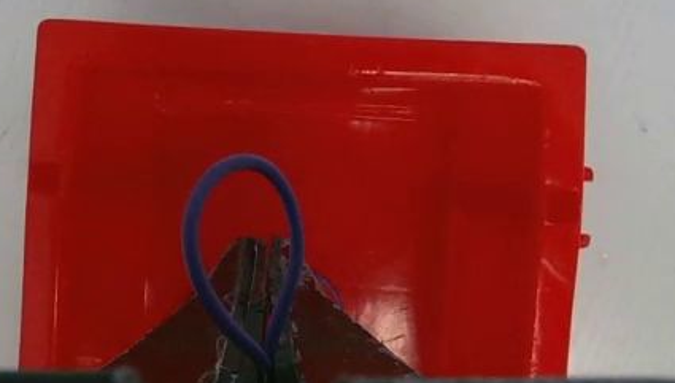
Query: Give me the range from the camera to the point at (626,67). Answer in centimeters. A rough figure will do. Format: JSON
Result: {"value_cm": 23}
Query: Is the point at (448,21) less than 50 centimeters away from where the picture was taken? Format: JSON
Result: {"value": true}
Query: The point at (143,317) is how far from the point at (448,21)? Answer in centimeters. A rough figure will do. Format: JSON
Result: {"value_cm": 14}
